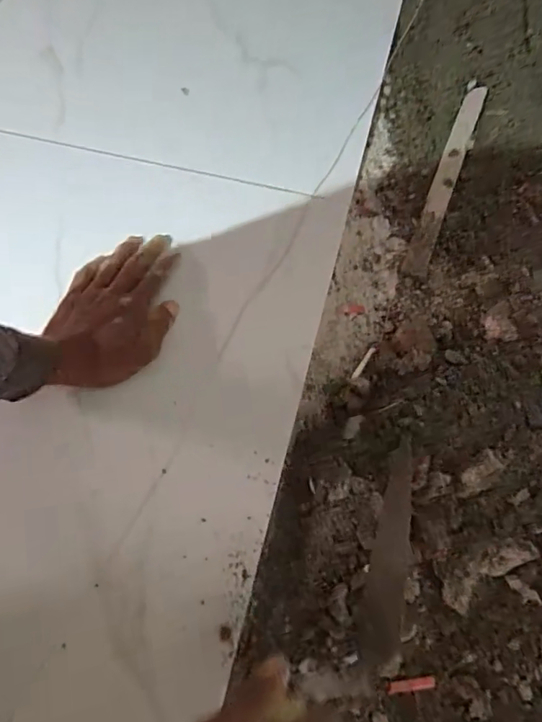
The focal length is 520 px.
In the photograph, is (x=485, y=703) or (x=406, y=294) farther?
(x=406, y=294)

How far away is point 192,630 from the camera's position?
428 millimetres

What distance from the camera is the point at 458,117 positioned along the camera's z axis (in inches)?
27.32

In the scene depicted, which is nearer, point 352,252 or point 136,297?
point 136,297

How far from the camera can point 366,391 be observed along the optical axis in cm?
51.6

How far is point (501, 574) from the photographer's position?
0.462 meters

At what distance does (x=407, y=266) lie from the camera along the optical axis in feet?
1.988

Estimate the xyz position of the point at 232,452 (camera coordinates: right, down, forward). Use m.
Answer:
(-0.036, 0.086, 0.491)

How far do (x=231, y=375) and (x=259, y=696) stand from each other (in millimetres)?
282

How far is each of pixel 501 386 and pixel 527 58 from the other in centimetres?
53.6

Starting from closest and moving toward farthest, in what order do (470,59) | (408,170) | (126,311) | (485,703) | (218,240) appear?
(485,703) < (126,311) < (218,240) < (408,170) < (470,59)

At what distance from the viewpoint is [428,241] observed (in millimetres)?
617

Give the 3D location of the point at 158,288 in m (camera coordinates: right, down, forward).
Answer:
(-0.118, -0.076, 0.543)

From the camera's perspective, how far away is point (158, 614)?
43.1 cm

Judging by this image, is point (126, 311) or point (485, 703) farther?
point (126, 311)

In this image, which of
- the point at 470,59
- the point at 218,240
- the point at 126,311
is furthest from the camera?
the point at 470,59

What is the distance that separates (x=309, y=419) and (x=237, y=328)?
120 millimetres

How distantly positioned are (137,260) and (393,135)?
1.242ft

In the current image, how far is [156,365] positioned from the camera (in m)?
0.521

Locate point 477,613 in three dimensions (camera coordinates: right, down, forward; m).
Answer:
(0.181, 0.221, 0.455)

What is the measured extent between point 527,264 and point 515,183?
125 mm

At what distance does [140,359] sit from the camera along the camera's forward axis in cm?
52.0

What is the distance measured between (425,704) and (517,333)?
0.369 metres
